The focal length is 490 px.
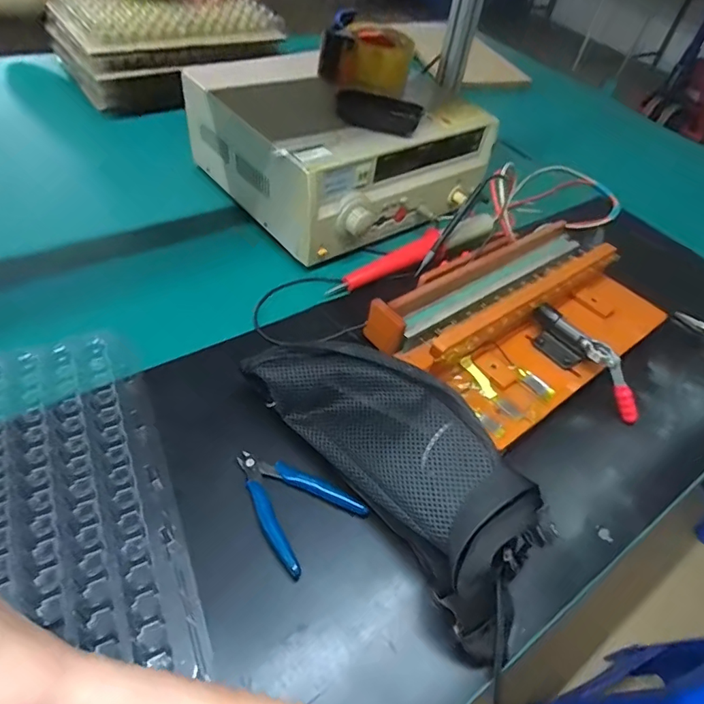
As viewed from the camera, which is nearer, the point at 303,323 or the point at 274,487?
the point at 274,487

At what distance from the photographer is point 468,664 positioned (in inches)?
13.73

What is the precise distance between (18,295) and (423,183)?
20.88 inches

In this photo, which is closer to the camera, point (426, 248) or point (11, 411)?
point (11, 411)

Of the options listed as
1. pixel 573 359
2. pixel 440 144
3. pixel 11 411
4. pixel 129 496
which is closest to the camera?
pixel 129 496

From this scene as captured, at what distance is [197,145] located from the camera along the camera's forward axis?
2.330ft

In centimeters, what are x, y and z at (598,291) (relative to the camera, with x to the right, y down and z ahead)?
(31.4, -7.7, 62.1)

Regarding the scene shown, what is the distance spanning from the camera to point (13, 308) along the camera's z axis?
605mm

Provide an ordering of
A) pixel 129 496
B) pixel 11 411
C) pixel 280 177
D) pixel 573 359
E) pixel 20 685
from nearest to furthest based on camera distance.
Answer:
pixel 20 685, pixel 129 496, pixel 11 411, pixel 573 359, pixel 280 177

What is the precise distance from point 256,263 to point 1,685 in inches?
26.33

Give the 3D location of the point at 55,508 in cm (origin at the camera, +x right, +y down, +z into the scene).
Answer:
(-24.1, 12.7, 39.4)

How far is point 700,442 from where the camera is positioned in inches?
20.27

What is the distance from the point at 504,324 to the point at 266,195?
33.0 cm

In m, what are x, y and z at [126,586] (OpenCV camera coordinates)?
(-0.169, 0.176, 0.360)

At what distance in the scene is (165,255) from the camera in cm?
71.5

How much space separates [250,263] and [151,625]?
58.6 centimetres

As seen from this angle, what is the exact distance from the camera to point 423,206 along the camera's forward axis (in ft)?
2.285

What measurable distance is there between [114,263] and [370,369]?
429 millimetres

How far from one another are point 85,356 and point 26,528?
183 mm

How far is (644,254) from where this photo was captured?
2.554 ft

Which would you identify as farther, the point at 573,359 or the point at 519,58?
the point at 519,58

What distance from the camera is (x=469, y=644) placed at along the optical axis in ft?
1.128

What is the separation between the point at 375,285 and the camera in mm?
642
